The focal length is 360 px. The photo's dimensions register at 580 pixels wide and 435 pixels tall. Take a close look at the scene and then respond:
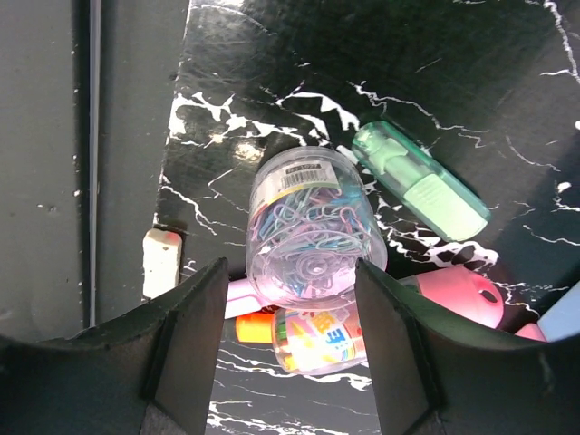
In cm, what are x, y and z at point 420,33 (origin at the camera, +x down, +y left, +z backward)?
(-7.5, -5.1, -14.0)

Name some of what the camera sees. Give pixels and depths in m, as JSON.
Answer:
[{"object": "pink highlighter", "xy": [458, 294], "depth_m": 0.195}, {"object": "beige eraser", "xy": [161, 263], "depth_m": 0.216}, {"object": "green highlighter", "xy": [421, 181], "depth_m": 0.168}, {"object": "orange-capped tube", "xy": [313, 336], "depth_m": 0.211}]

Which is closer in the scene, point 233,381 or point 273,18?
point 273,18

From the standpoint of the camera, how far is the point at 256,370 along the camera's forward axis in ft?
1.04

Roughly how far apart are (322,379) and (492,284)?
0.17 m

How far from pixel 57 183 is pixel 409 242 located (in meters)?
0.20

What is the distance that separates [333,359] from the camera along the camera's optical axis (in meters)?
0.21

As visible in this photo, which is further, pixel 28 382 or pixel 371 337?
pixel 371 337

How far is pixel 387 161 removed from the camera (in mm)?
165

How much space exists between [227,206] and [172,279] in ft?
0.22

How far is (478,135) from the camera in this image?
16.6 cm

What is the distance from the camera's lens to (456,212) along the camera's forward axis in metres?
0.18

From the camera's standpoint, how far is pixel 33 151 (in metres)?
0.18

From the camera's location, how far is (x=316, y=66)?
151mm

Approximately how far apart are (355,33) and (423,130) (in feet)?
0.18

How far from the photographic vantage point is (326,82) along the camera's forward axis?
15.5 cm

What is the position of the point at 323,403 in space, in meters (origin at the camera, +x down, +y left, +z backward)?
(0.182, -0.029, -0.353)

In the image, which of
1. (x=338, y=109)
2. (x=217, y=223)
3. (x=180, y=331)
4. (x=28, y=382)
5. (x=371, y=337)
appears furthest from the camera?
(x=217, y=223)
